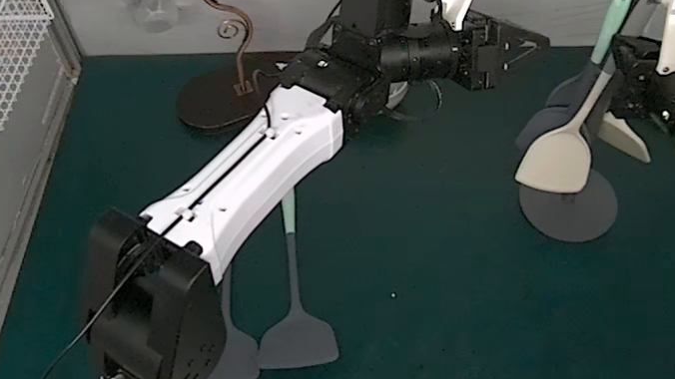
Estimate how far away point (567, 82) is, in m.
0.953
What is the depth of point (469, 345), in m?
0.917
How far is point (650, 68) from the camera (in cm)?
68.1
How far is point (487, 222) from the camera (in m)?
1.026
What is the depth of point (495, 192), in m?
1.058
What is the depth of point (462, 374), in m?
0.893
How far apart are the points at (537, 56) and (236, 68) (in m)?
0.556
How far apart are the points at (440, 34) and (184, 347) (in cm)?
36.9
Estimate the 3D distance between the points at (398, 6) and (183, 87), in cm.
60.5
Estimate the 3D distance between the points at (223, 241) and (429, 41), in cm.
28.8
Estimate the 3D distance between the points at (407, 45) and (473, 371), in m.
0.435
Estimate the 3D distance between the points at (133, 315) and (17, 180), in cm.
69.6
